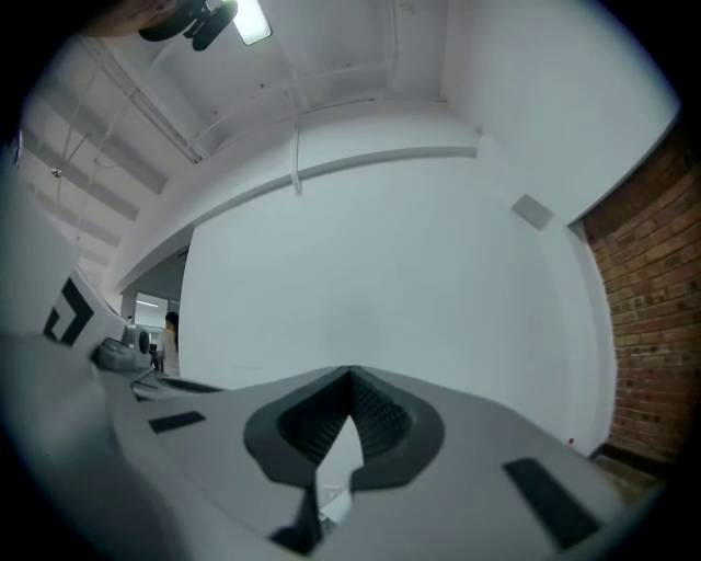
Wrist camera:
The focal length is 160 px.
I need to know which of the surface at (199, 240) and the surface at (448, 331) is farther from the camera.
The surface at (199, 240)

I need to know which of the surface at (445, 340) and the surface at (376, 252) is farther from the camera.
The surface at (376, 252)

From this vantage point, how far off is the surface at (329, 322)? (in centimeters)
Around 69.4 centimetres

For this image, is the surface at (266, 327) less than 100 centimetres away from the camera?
Yes

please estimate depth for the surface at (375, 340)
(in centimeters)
Around 64.3 centimetres

